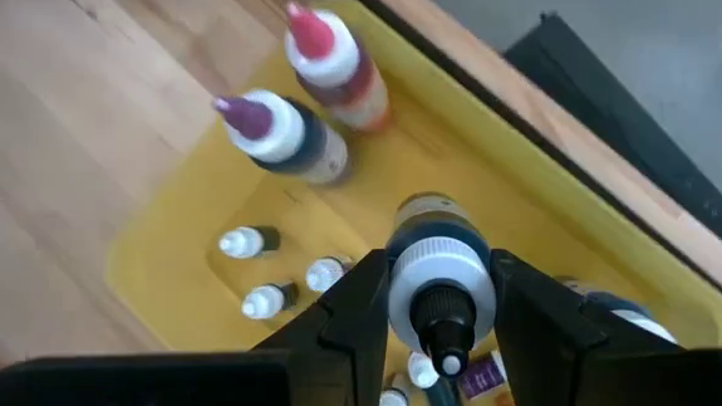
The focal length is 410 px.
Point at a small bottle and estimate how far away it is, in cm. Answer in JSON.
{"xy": [269, 299], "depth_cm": 22.0}
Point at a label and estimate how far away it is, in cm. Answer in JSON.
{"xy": [325, 171], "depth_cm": 21.9}
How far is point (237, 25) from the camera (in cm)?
28.0
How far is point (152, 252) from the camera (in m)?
0.222
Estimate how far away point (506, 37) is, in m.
1.012
